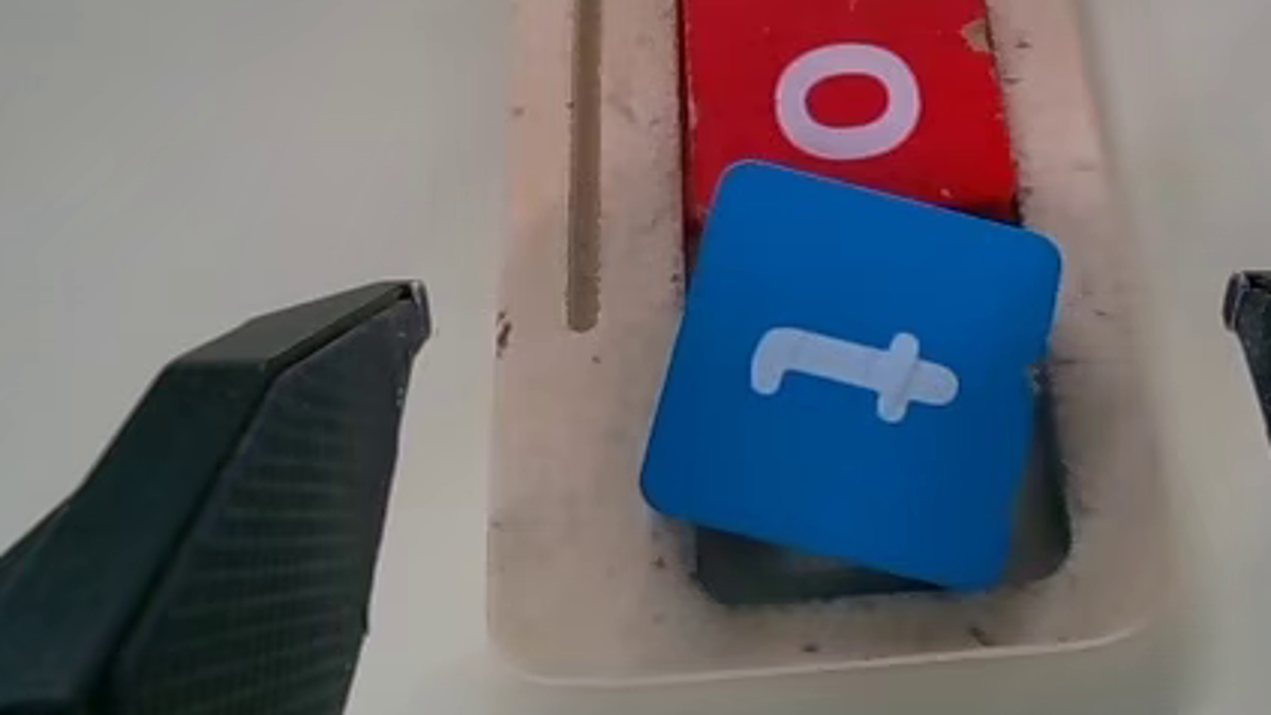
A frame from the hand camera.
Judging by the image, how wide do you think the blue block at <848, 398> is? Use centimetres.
3.1 centimetres or so.
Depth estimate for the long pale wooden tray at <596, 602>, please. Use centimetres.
10.8 centimetres.
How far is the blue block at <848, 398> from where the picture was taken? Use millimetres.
Somewhere near 100 millimetres.
